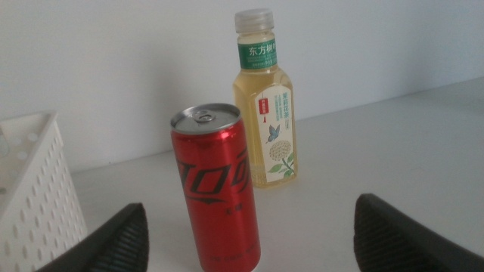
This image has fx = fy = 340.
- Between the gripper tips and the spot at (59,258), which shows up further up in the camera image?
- the gripper tips
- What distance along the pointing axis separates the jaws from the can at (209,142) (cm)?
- around 11.6 cm
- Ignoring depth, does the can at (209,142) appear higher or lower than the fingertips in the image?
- higher
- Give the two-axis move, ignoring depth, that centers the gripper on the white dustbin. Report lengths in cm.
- left by 13.9 cm / down by 7.1 cm
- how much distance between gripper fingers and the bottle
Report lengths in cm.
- around 25.4 cm
